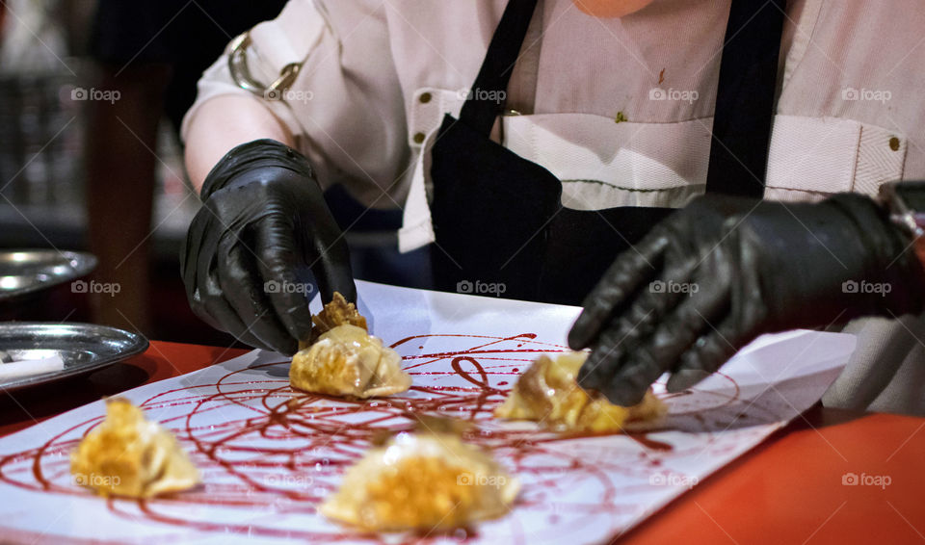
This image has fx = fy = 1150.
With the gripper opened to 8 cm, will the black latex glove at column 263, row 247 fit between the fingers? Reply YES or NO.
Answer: NO.
